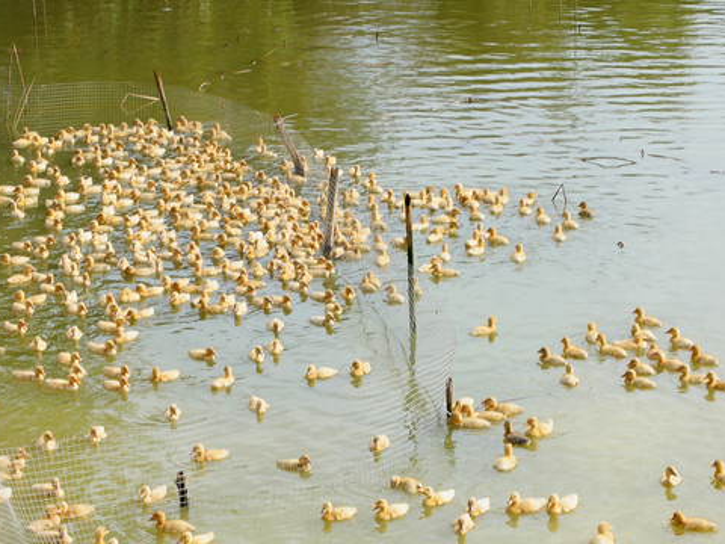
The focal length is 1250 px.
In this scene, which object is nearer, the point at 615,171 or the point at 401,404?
the point at 401,404

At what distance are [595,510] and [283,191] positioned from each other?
11346 millimetres

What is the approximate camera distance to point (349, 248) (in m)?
20.4

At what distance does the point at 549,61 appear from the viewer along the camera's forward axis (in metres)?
34.4

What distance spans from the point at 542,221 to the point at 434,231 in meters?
2.01

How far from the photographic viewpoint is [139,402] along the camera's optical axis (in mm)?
15713

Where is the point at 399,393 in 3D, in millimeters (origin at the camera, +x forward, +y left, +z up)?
(15868, -471, -1546)

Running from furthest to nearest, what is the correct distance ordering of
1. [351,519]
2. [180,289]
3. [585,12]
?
1. [585,12]
2. [180,289]
3. [351,519]

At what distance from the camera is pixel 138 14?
41839 millimetres

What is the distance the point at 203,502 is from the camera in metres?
13.4

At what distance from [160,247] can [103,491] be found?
25.5ft

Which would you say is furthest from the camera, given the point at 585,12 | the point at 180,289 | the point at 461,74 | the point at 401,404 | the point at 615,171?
the point at 585,12

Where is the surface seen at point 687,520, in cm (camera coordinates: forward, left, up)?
(1265, -332, -254)

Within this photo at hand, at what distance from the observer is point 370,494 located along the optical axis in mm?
13505

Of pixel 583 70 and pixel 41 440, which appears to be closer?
pixel 41 440

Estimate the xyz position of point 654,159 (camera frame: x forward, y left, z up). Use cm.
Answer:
(2536, -598, 230)

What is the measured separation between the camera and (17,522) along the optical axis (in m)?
12.9

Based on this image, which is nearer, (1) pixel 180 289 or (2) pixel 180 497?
(2) pixel 180 497

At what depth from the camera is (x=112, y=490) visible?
13686mm

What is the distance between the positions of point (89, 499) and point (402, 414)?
3910 millimetres

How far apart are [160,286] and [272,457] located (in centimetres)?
558

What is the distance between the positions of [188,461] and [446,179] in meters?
11.4

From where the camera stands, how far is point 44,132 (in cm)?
2772
